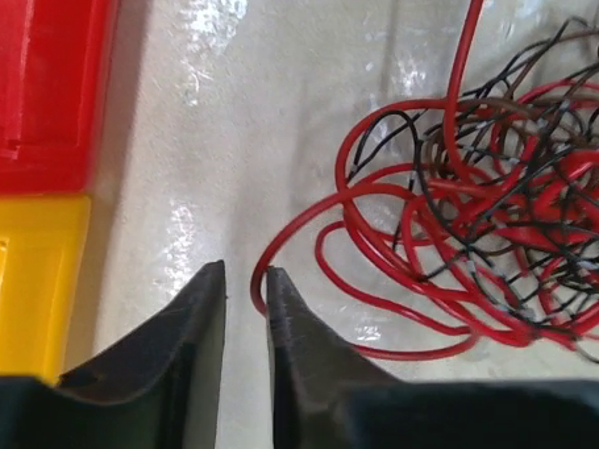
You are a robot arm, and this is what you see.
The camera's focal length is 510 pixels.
> distance camera the spot at pixel column 104, row 391
(in centimeters) Tell me briefly.
I'd estimate 6.5 centimeters.
> Give the depth of the spot at pixel column 414, row 8 relative to the camera. (in centimeters) Tell me briefly.
That's 17.8 centimeters.
> does the spot at pixel column 298, row 304 sit closer to the lens than the spot at pixel column 65, row 273 does
Return a boolean.
True
> Estimate depth: the spot at pixel column 223, row 206. (in centimeters) Tell me briefly.
Somewhere near 19.3 centimeters.
> what depth is the spot at pixel column 83, row 270 at
(in centimeters) Tell me briefly.
That's 19.8 centimeters.
